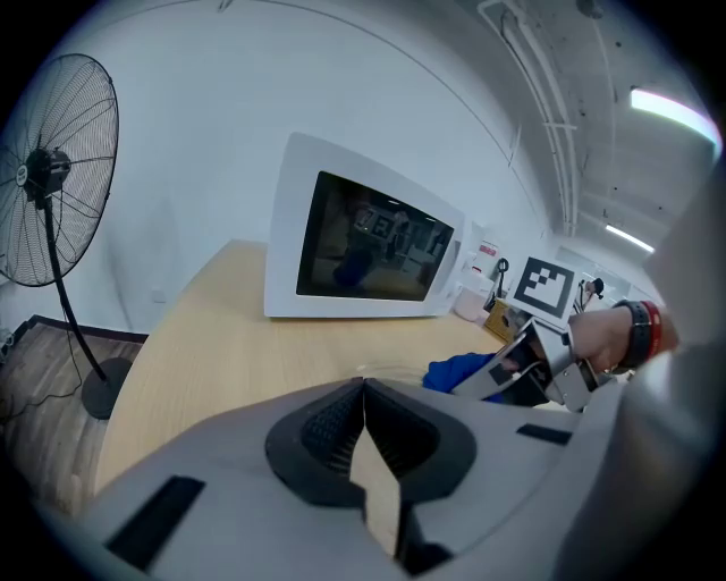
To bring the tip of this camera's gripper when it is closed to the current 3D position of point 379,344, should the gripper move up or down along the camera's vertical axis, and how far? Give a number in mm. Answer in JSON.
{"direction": "down", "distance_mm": 33}

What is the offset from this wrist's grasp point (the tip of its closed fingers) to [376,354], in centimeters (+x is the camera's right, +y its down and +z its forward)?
(1.1, 4.1, 14.2)

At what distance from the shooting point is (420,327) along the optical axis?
14.58 inches

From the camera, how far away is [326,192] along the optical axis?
0.608ft

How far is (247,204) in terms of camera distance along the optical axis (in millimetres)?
667

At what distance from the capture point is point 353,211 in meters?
0.211

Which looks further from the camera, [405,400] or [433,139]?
[433,139]

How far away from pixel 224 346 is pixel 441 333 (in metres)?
0.411

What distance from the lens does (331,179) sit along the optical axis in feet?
0.590

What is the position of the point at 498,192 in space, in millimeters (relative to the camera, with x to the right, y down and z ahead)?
(1453, -1084, 1410)

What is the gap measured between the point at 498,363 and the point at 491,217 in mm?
2054

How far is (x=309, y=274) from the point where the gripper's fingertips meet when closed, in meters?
0.165

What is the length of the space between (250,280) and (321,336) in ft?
0.745

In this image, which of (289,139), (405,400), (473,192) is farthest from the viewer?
(473,192)

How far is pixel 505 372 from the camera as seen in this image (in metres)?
0.134

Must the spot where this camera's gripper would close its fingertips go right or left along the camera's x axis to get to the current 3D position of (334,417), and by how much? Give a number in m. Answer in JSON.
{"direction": "left", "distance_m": 0.022}

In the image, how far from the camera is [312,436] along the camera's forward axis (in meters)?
0.056

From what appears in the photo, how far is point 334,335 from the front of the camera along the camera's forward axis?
266 mm

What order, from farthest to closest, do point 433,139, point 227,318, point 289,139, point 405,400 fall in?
point 433,139
point 227,318
point 289,139
point 405,400

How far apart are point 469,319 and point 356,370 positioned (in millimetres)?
462

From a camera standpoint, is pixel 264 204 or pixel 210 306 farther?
pixel 264 204

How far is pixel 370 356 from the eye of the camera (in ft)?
0.799

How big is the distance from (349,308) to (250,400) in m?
0.193

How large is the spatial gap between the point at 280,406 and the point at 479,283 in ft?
5.772

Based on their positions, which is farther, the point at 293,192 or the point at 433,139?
the point at 433,139

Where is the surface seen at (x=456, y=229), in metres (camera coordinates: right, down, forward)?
(0.183, -0.124, 0.303)

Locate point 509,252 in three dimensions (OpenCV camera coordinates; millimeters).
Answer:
(2167, -598, 2059)
